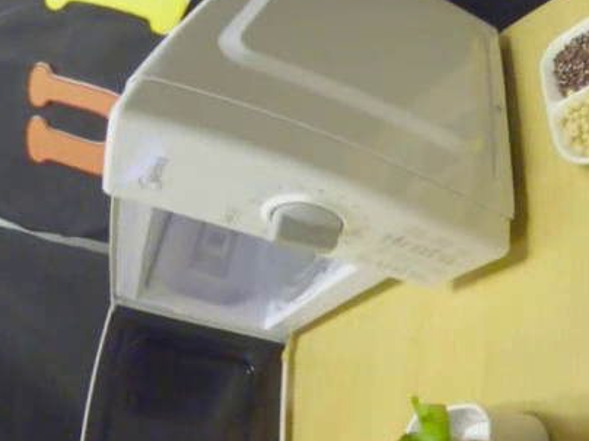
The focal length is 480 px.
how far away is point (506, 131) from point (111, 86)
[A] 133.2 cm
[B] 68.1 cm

B

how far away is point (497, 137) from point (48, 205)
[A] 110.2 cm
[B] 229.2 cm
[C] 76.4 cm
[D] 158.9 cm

A

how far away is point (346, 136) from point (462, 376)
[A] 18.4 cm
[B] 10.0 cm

A

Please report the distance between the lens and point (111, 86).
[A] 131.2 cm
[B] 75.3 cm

B

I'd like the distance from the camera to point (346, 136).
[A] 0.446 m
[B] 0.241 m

B

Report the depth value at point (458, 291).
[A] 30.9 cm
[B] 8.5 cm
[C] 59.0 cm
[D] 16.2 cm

A

